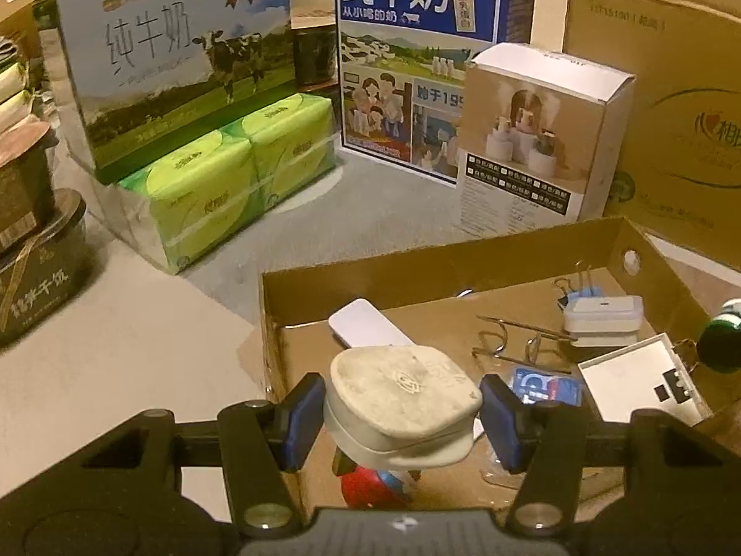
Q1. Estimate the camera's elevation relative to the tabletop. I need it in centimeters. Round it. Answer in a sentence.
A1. The camera is at 29 centimetres.

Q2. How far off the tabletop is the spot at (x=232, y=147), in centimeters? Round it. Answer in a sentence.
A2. Its height is 9 centimetres.

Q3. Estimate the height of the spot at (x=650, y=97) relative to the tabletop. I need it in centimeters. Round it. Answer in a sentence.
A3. It's 16 centimetres up.

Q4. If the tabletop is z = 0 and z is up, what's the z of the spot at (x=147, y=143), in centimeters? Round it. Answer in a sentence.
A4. Its height is 12 centimetres.

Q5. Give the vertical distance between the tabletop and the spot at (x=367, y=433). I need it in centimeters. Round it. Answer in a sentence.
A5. It's 17 centimetres up.

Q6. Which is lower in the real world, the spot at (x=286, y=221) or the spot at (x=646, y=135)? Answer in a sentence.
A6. It's the spot at (x=286, y=221).

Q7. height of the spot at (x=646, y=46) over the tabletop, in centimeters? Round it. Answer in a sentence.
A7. Its height is 21 centimetres.

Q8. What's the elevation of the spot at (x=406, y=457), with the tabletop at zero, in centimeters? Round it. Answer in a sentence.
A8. It's 16 centimetres up.

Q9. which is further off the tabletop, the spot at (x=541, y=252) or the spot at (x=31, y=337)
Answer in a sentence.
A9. It's the spot at (x=541, y=252).

